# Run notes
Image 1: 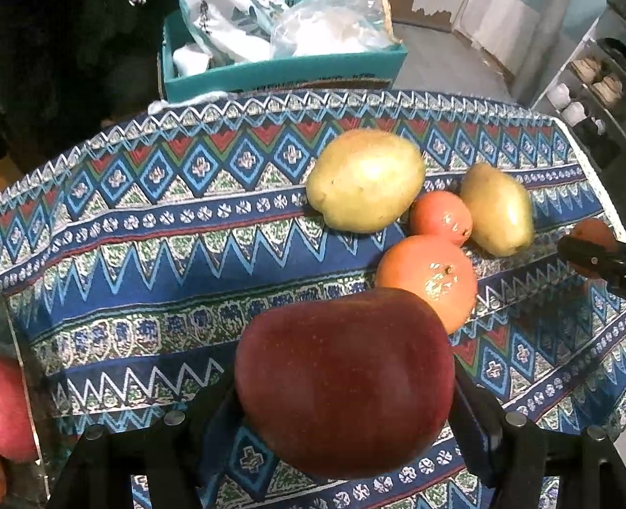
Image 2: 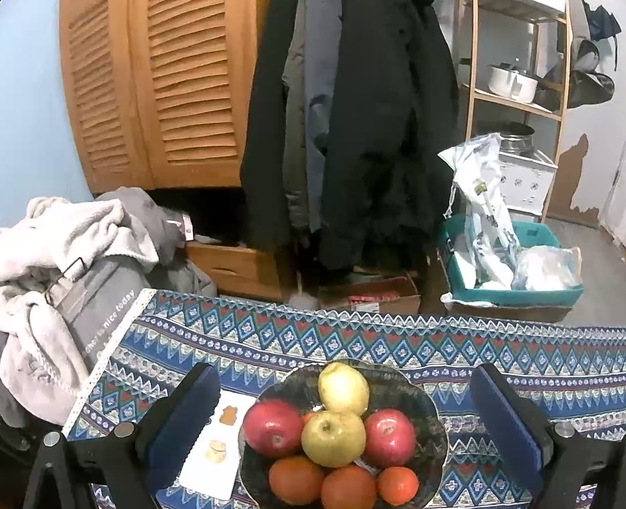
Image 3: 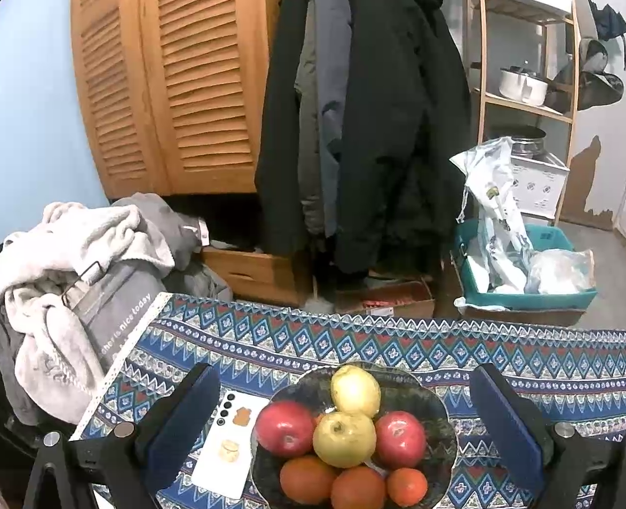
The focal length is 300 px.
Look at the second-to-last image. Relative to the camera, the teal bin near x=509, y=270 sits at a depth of 59cm.
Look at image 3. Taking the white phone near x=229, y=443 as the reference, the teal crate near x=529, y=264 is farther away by 22cm.
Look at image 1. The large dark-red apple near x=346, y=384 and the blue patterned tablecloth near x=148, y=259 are 17cm apart.
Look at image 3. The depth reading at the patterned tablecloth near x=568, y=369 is 34cm.
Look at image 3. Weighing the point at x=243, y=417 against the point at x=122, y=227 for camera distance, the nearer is the point at x=243, y=417.
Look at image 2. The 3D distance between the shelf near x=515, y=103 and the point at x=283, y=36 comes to 60cm.
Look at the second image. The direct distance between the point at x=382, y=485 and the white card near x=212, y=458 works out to 22cm.
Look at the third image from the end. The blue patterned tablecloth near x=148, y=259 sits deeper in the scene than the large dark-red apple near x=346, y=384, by 11cm.
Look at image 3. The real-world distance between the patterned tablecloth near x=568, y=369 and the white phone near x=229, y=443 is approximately 54cm.
